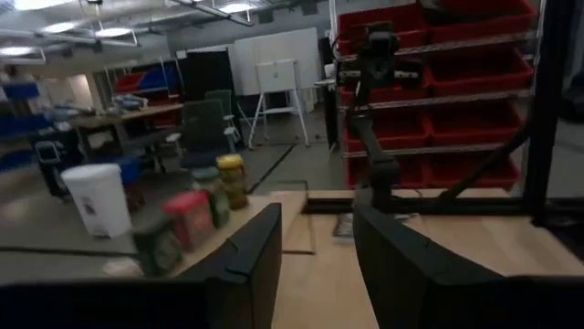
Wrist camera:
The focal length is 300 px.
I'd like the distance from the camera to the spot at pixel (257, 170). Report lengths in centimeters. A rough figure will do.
394 centimeters
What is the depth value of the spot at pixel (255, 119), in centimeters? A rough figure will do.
540 centimeters
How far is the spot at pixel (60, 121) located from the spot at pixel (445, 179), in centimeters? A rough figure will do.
405 centimeters
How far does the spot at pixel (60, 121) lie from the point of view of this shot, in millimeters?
3399 millimeters
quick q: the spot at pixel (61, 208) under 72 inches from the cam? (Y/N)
N
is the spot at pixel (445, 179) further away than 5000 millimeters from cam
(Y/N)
N
